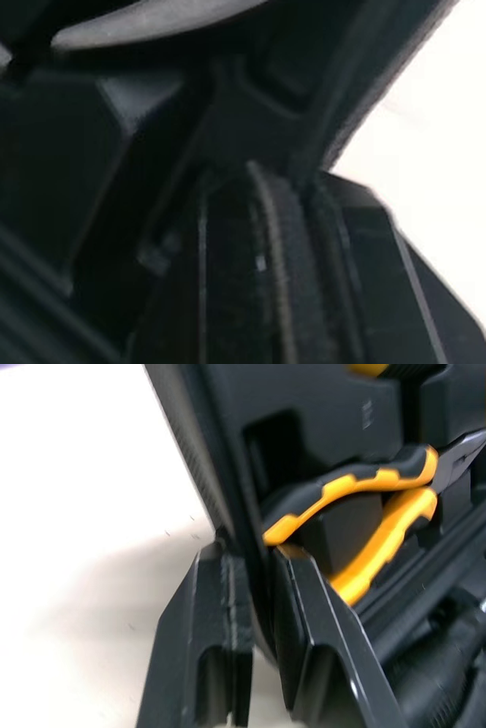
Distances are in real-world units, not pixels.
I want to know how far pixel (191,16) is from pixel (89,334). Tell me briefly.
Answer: 75 millimetres or so.
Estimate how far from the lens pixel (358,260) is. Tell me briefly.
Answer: Approximately 68 millimetres.
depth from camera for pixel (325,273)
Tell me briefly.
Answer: It's about 68 millimetres away.
